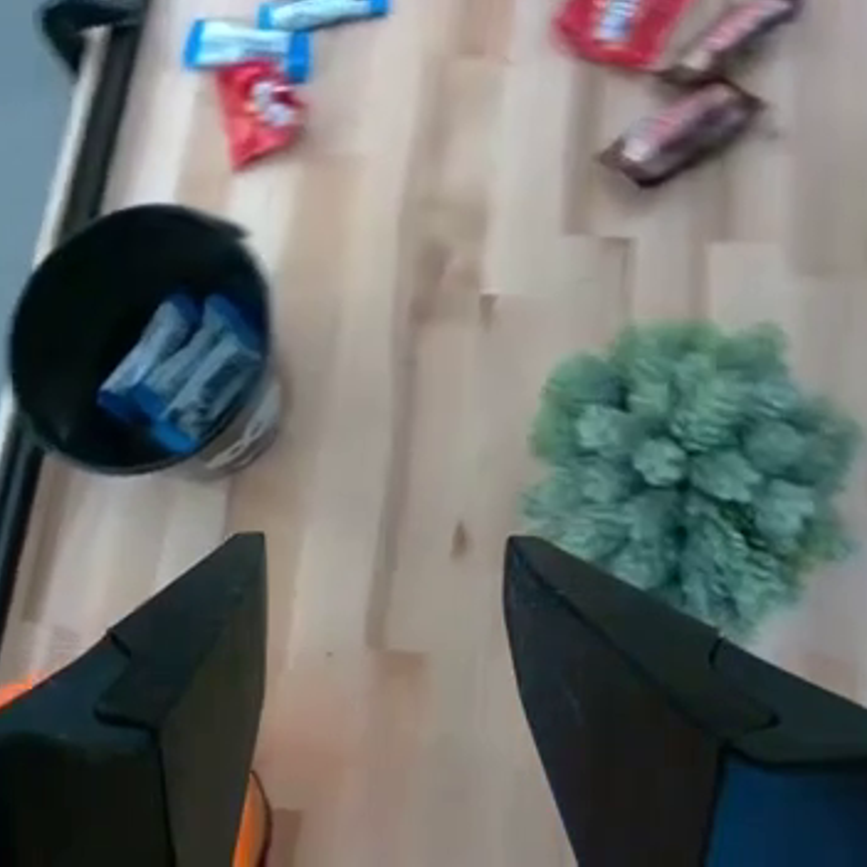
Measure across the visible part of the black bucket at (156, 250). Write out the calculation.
True size ≈ 15.9 cm
Opposite edges: (145, 206), (145, 470)
Size in the image = 470 - 206 = 264 px
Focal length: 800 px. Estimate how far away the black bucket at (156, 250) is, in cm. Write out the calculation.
Distance from the camera = focal length * true size / size in the image = 800 * 15.9 / 264 = 48.2 cm
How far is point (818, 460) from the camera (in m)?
0.33
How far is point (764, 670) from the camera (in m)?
0.07
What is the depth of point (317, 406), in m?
0.51
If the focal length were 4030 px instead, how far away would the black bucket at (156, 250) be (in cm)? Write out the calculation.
Distance from the camera = focal length * true size / size in the image = 4030 * 15.9 / 264 = 242.7 cm
